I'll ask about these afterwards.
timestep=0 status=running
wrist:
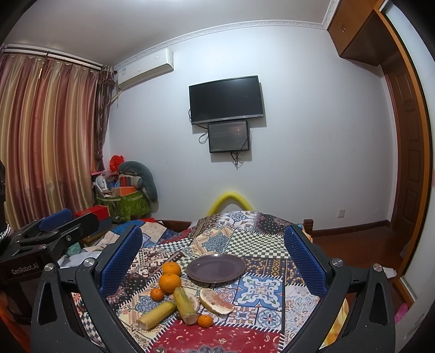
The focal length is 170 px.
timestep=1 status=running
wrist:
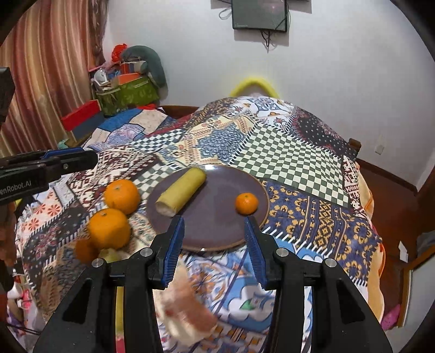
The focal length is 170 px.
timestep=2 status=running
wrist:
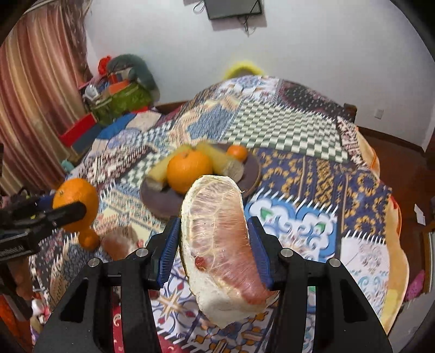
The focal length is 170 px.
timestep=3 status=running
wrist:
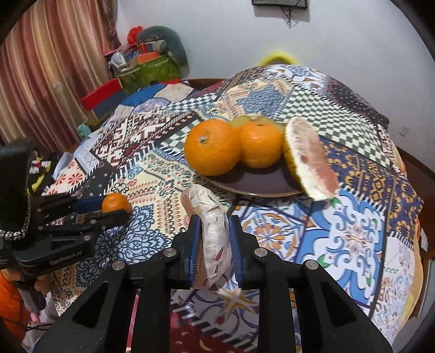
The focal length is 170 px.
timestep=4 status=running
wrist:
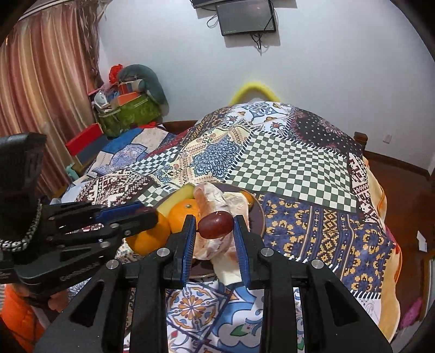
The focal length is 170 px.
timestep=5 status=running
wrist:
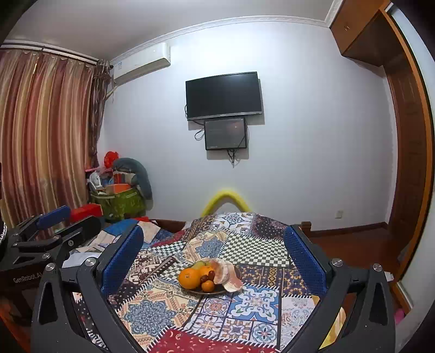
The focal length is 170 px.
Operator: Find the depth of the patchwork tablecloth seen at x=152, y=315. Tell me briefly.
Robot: I'd say 30 centimeters.
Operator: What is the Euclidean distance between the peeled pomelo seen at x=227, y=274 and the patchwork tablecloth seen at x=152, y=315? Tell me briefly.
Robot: Estimated: 23 centimeters.
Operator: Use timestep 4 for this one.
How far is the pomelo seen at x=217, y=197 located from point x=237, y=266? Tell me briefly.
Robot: Somewhere around 8 centimeters.
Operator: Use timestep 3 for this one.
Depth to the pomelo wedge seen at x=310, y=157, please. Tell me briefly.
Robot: Roughly 15 centimeters.
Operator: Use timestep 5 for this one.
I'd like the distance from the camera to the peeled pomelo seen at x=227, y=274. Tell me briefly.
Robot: 40 centimeters from the camera.
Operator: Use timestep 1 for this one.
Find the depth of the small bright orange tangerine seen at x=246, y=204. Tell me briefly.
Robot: Looks like 24 centimeters.
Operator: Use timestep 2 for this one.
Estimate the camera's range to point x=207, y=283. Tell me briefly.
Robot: The camera is 8 centimeters from point x=207, y=283.
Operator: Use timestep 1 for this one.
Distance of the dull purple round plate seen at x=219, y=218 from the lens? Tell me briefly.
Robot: Around 25 centimeters.
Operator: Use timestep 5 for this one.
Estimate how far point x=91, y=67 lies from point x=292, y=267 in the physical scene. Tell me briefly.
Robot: Around 292 centimeters, point to point.
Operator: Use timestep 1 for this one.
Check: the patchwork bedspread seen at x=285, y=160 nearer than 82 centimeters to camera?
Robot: Yes
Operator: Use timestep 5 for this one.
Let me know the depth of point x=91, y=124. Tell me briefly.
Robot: Its depth is about 169 centimeters.
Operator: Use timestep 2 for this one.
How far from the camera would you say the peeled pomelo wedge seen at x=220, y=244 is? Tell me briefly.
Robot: The depth is 10 centimeters.
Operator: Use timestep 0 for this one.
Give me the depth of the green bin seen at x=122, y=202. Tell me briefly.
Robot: Close to 157 centimeters.
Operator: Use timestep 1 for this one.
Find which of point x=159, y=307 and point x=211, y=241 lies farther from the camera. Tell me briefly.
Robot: I'd go with point x=211, y=241.
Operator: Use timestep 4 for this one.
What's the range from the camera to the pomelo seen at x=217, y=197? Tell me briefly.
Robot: Depth: 18 centimeters.
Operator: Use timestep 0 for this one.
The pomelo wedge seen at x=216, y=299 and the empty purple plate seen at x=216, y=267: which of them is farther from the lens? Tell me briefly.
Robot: It would be the empty purple plate.
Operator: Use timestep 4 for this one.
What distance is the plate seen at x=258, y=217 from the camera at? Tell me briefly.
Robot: It's 23 centimeters away.
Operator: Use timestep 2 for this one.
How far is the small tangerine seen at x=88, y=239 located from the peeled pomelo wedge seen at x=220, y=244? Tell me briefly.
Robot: ~22 centimeters
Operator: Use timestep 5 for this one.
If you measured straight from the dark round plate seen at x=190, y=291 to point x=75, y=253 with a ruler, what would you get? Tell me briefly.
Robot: ~84 centimeters
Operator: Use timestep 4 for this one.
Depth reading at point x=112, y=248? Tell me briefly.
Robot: About 10 centimeters from the camera.
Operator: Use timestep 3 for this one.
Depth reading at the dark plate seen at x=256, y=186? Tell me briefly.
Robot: It's roughly 19 centimeters from the lens.
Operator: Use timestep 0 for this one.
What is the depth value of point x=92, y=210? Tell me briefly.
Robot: That's 108 centimeters.
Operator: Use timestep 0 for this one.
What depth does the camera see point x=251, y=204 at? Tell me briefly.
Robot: About 167 centimeters from the camera.
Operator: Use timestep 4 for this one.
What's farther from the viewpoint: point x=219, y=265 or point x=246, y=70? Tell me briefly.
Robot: That's point x=246, y=70.
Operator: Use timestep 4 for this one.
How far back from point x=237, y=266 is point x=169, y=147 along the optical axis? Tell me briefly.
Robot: Something like 39 centimeters.
